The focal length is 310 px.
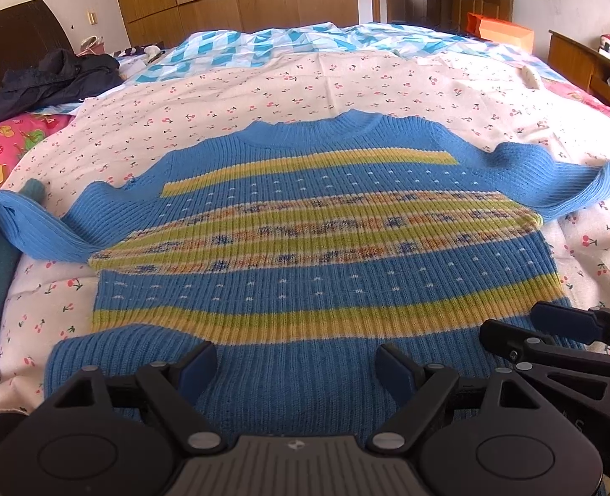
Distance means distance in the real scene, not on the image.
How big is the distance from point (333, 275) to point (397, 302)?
44 millimetres

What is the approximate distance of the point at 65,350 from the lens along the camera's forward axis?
0.387 feet

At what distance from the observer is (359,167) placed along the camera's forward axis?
0.881 ft

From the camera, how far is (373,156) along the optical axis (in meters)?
0.279

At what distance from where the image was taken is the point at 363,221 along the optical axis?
225mm

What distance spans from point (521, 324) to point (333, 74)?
0.469m

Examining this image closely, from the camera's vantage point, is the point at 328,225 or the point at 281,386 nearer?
the point at 281,386

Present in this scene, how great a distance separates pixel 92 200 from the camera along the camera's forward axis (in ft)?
0.804

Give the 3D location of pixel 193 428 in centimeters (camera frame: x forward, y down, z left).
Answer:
(5.9, 4.0, 2.5)

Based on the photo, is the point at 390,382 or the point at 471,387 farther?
the point at 390,382

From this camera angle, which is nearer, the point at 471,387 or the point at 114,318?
the point at 471,387

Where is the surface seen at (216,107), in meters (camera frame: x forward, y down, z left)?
(0.420, -0.211, 0.129)

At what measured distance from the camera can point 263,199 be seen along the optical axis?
0.248m

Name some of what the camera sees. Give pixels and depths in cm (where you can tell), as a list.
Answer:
- small blue knit sweater (293, 244): 21.9 cm
- dark jacket (49, 84)
- blue-and-white quilt (293, 38): 71.5 cm

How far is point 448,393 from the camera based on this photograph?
7.5 centimetres

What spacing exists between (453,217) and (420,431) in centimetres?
20.0

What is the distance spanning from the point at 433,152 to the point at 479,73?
17.85 inches

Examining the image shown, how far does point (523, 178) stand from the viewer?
24.0cm
